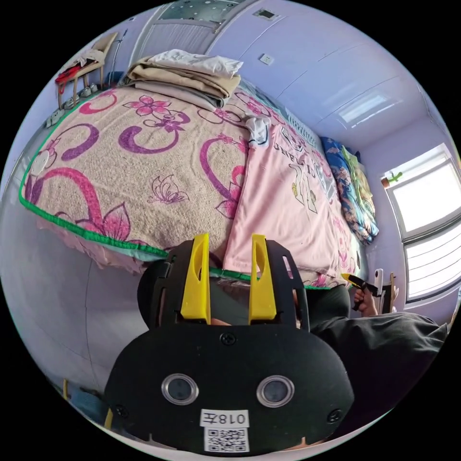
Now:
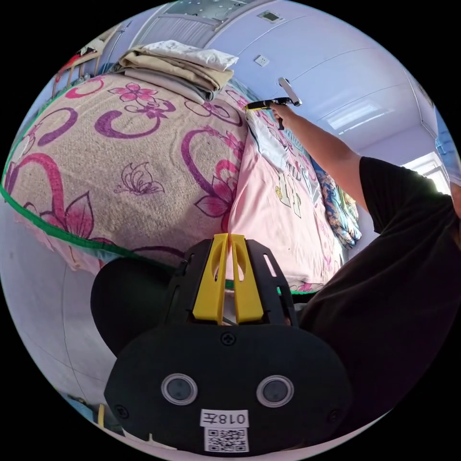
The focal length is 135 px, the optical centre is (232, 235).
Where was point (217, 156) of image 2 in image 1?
[233, 162]
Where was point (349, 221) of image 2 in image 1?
[365, 217]
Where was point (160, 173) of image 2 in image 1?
[184, 184]
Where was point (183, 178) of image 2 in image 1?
[204, 186]
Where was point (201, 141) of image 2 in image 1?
[217, 150]
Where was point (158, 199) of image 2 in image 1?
[185, 206]
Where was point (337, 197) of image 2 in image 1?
[352, 193]
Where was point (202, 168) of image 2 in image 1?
[220, 176]
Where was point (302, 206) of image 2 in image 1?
[316, 203]
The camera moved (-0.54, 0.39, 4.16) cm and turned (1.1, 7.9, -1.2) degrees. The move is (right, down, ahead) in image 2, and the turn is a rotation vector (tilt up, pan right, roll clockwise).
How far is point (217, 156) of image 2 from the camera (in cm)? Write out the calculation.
Same point in image 1: (233, 162)
Lens distortion: too large to triangulate
Depth by eye ≈ 31.2 cm
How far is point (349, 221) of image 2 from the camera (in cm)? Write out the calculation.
Same point in image 1: (365, 217)
Lens distortion: too large to triangulate
Depth by eye ≈ 102.6 cm
